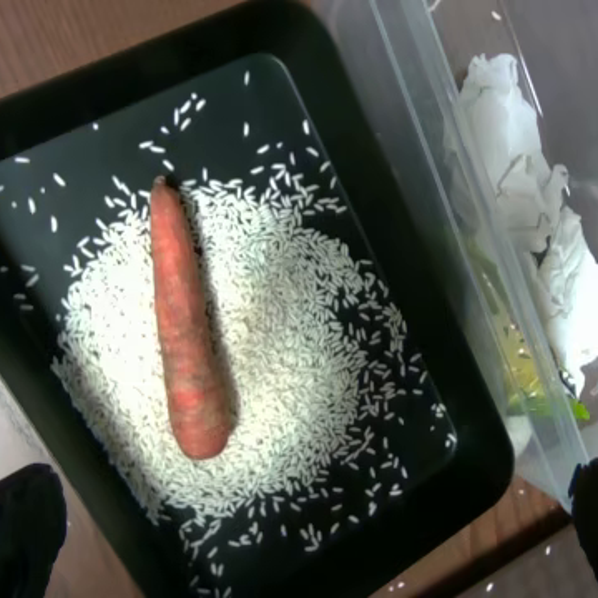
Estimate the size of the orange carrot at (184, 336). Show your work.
Real size ~ 13.1 cm
Opposite edges: (155, 181), (207, 457)
Size in pixels = sqrt((207 - 155)**2 + (457 - 181)**2) = 281 px
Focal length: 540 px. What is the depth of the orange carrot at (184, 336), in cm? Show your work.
Depth = focal length * real size / size in pixels = 540 * 13.1 / 281 = 25.2 cm
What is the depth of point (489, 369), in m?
0.264
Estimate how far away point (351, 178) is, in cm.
27.6
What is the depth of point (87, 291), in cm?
25.0
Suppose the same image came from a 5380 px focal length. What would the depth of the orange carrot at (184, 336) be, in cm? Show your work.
Depth = focal length * real size / size in pixels = 5380 * 13.1 / 281 = 250.8 cm
